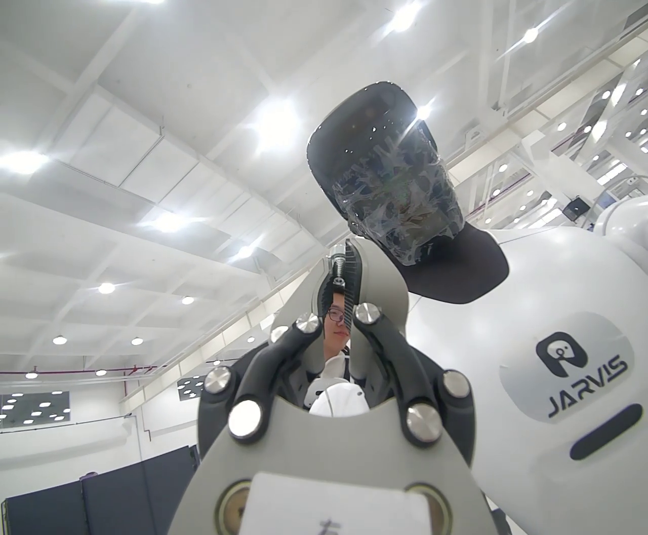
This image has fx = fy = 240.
- estimated 3D distance, pixel x=121, y=77 to pixel x=530, y=460 (feet): 10.9
- pixel x=450, y=216 depth value (feet): 1.0
- dist pixel x=570, y=148 to pixel x=488, y=146 (feet): 5.2
- pixel x=121, y=77 distance from lens (feet): 6.5
- pixel x=513, y=86 distance from viewpoint (feet): 11.1
